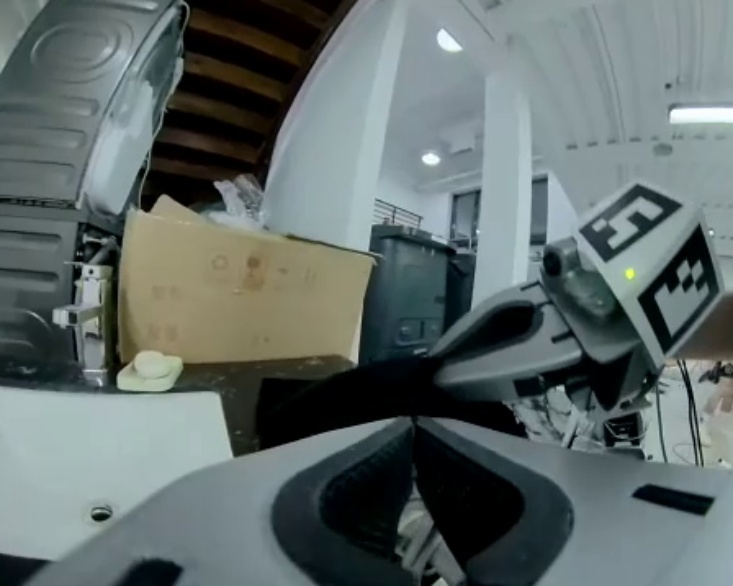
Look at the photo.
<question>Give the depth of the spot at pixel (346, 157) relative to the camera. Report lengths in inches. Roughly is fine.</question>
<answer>Roughly 37 in</answer>
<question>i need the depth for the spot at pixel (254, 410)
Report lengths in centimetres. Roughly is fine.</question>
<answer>Roughly 32 cm</answer>
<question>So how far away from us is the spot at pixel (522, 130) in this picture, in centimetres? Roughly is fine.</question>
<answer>Roughly 117 cm</answer>
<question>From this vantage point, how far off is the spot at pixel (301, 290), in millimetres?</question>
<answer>Roughly 539 mm</answer>
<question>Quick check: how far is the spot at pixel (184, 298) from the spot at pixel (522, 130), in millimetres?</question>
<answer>Roughly 1797 mm</answer>
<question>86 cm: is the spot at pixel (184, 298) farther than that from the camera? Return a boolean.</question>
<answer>False</answer>
